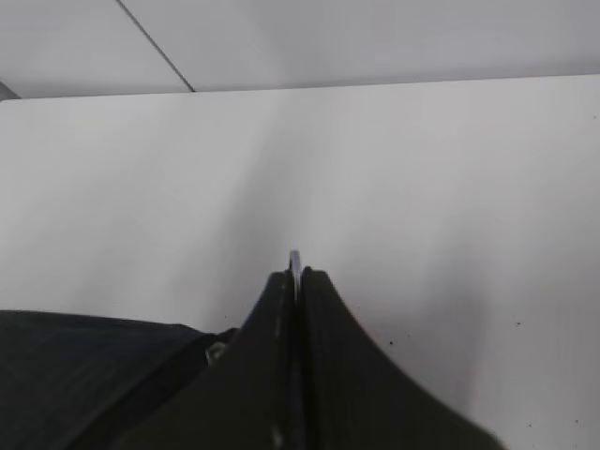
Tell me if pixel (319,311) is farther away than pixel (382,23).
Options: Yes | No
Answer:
No
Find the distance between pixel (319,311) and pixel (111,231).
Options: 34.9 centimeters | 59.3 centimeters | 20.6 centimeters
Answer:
34.9 centimeters
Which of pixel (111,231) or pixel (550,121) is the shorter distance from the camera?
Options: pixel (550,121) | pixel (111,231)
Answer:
pixel (550,121)
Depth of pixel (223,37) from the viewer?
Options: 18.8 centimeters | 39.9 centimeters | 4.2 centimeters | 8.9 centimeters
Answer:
39.9 centimeters
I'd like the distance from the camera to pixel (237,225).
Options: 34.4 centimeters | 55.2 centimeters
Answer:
34.4 centimeters
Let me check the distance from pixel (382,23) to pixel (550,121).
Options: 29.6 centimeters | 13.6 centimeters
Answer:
13.6 centimeters
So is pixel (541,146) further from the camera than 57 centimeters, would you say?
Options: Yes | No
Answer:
No
